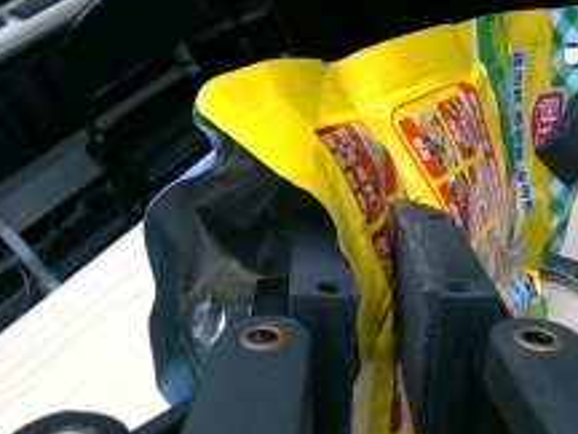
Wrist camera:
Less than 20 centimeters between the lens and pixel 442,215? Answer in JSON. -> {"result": true}
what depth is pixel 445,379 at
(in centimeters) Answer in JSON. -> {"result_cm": 8}
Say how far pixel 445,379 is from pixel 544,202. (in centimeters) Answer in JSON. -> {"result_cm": 16}
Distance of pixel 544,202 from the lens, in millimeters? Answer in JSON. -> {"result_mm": 217}
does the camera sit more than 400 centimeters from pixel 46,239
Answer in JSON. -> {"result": false}
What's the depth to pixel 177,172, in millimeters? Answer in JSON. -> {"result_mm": 1326}
